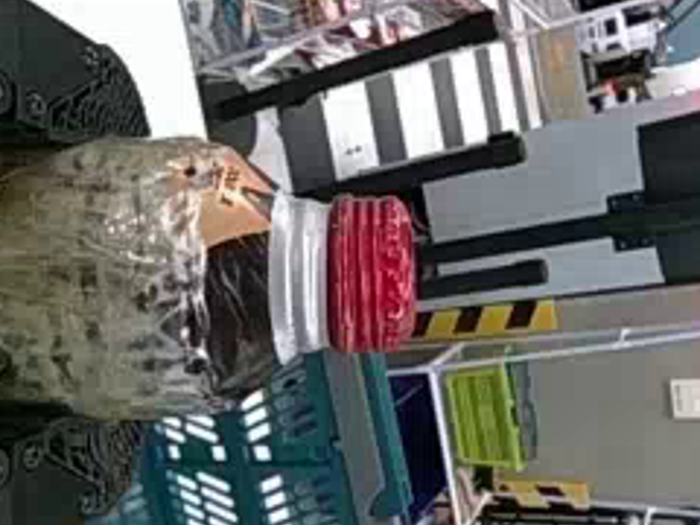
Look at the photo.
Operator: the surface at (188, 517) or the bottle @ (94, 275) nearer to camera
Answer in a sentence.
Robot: Comparing the surface at (188, 517) with the bottle @ (94, 275), the nearer to the camera is the bottle @ (94, 275).
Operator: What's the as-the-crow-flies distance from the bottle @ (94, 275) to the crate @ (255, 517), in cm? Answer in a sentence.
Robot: A straight line from the bottle @ (94, 275) to the crate @ (255, 517) would be 42.5 cm long.
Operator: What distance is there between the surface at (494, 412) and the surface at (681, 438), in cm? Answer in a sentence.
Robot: The Euclidean distance from the surface at (494, 412) to the surface at (681, 438) measures 61.7 cm.
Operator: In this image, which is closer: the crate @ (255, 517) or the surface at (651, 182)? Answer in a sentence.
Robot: Comparing the crate @ (255, 517) with the surface at (651, 182), the nearer to the camera is the crate @ (255, 517).
